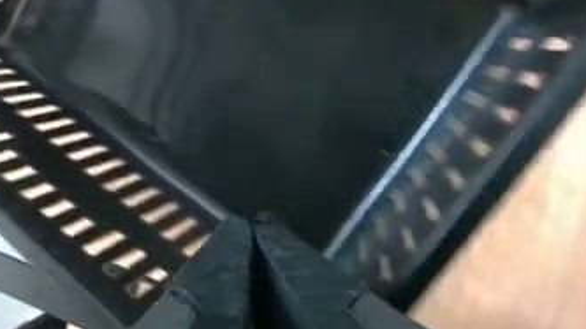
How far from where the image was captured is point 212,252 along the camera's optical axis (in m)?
0.086

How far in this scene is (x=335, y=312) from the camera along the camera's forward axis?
0.231 feet

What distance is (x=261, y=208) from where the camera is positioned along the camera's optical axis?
27.5 centimetres

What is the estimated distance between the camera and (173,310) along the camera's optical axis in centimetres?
6.7

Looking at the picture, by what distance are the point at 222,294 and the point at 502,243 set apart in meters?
0.239

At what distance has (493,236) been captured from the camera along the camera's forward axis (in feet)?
0.937

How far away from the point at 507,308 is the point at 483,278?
1.7 cm

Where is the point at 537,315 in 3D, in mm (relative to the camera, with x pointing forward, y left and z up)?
(285, -111, -70)

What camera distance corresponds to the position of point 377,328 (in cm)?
6.7

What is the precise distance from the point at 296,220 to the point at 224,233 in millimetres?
177

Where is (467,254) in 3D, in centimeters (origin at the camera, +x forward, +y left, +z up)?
(29.0, -8.2, -4.3)

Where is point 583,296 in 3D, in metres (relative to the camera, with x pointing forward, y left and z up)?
(0.279, -0.128, -0.059)

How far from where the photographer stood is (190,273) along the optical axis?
0.079 m

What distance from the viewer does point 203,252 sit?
87mm

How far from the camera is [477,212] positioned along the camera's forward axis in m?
0.142
